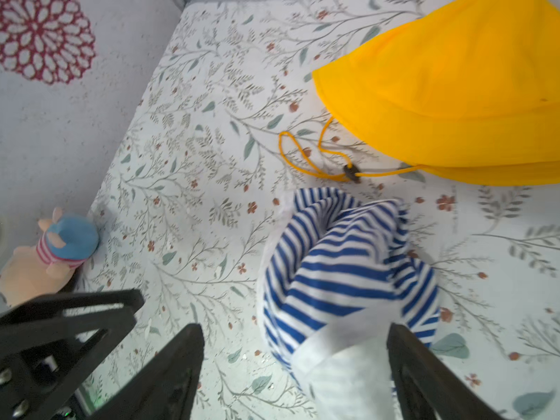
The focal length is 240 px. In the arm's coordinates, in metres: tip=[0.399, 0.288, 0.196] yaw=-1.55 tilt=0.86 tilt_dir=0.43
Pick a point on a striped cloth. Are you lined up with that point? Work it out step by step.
Striped cloth: at (339, 268)
Spot straight below the gripper: (337, 316)
Gap right in the picture ≈ 0.001 m
Gap up in the picture ≈ 0.029 m
Picture right, in the arm's axes = (cos(yaw), sin(yaw)) = (cos(-1.55), sin(-1.55)) = (0.021, -1.000)
Picture up, in the arm's axes = (-sin(yaw), cos(yaw)) = (1.000, 0.021)
Move = gap right × picture right + gap up × picture up = 0.001 × (0.021, -1.000) + 0.029 × (1.000, 0.021) = (0.029, 0.000) m
New position = tip + move = (0.399, 0.288) + (0.029, 0.000) = (0.428, 0.288) m
Length of the move = √(0.029² + 0.000²) = 0.029 m
Lined up (within 0.02 m)? 0.029 ≥ 0.02, so no
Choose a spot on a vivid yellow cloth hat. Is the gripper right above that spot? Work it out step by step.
Vivid yellow cloth hat: at (484, 92)
Spot straight below the gripper: (337, 316)
Gap right in the picture ≈ 0.135 m
Gap up in the picture ≈ 0.183 m
Picture right, in the arm's axes = (cos(yaw), sin(yaw)) = (cos(-1.55), sin(-1.55)) = (0.021, -1.000)
Picture up, in the arm's axes = (-sin(yaw), cos(yaw)) = (1.000, 0.021)
Move = gap right × picture right + gap up × picture up = 0.135 × (0.021, -1.000) + 0.183 × (1.000, 0.021) = (0.186, -0.131) m
New position = tip + move = (0.399, 0.288) + (0.186, -0.131) = (0.585, 0.157) m
Length of the move = √(0.186² + (-0.131)²) = 0.228 m
Lined up (within 0.02 m)? 0.228 ≥ 0.02, so no
